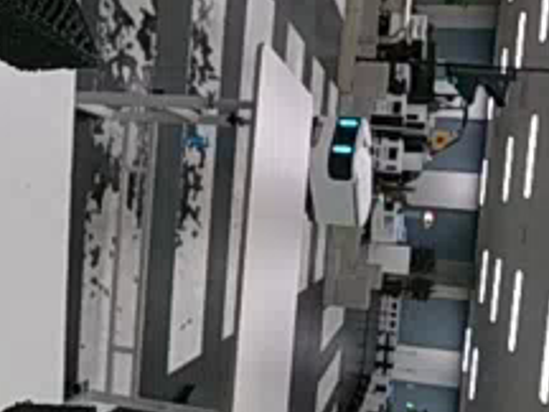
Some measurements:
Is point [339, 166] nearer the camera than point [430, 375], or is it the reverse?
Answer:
Point [339, 166]
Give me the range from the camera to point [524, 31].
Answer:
Approximately 891 cm
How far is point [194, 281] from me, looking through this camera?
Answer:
Approximately 287 cm
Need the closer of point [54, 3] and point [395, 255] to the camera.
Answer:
Point [54, 3]
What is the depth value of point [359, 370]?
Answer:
Approximately 1059 cm
